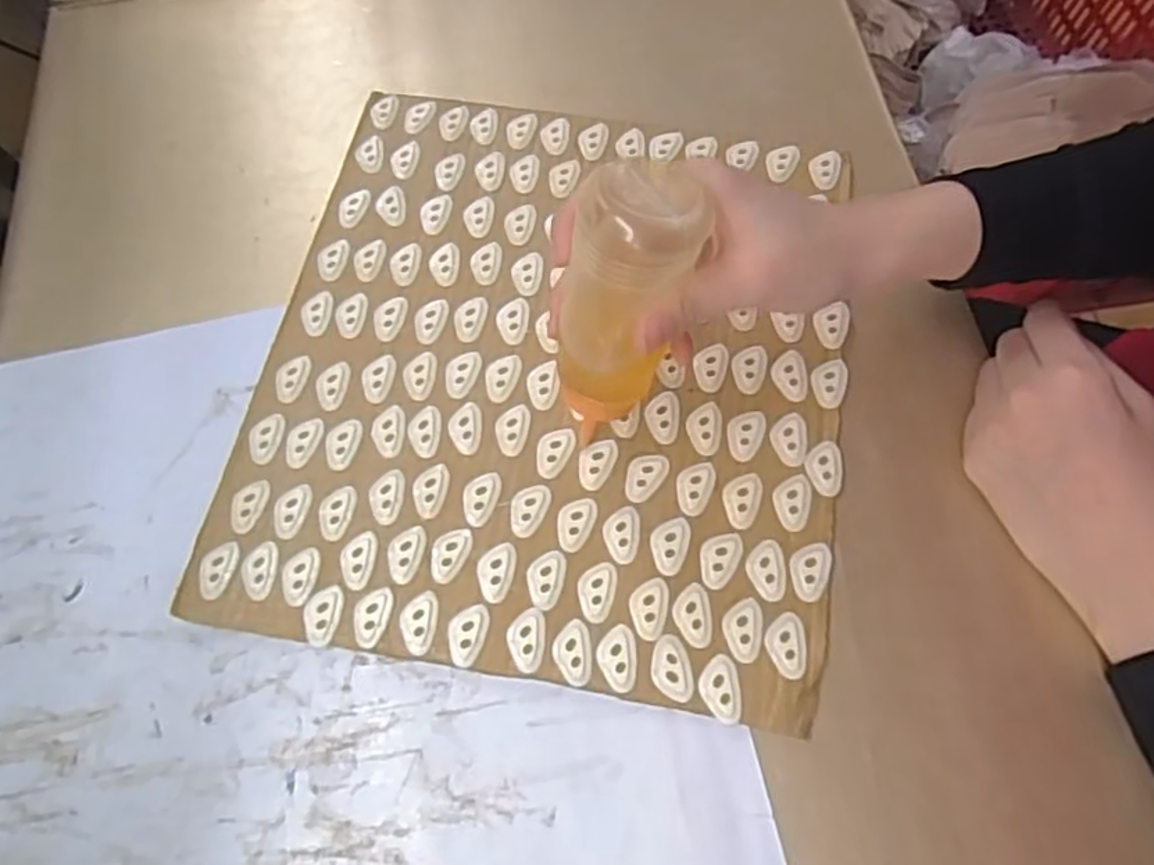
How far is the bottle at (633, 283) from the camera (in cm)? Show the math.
Endpoints: (637, 159), (587, 440)
Real size ≈ 11.3 cm
Size in the image = √((637 − 587)² + (440 − 159)²) = 285 px
Focal length ≈ 790 px
Distance = focal length × real size ÷ size in the image = 790 × 11.3 ÷ 285 = 31.3 cm
